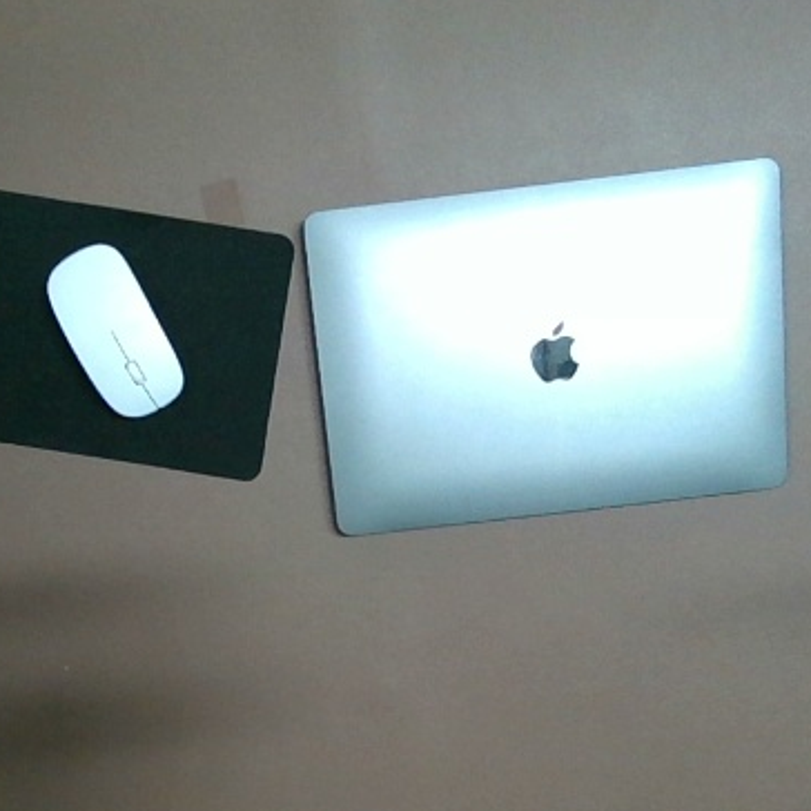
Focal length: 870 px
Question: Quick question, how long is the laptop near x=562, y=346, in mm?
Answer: 305mm end to end.

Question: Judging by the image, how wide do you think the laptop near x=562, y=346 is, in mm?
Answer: Roughly 211mm.

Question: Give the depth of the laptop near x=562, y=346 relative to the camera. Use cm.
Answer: 56.3cm, roughly.

